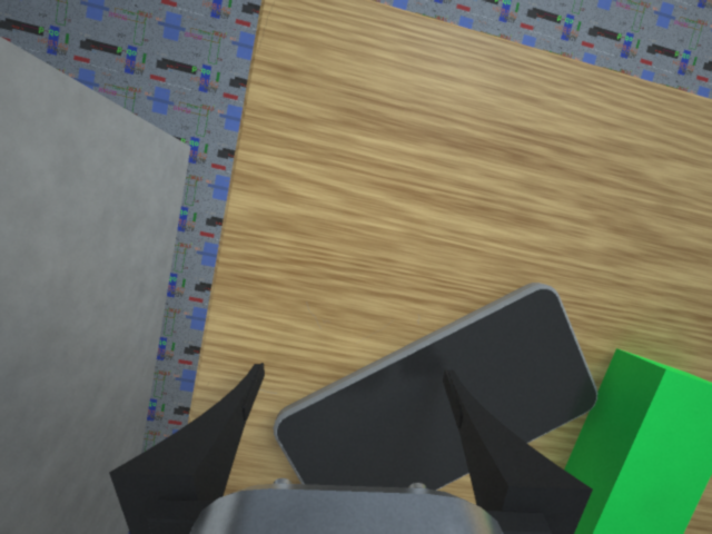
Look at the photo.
the surface at (564,344) depth - 6.5 in
the phone seen at (411,406) depth - 6.4 in
the surface at (25,467) depth - 18.6 in
the surface at (100,416) depth - 25.0 in
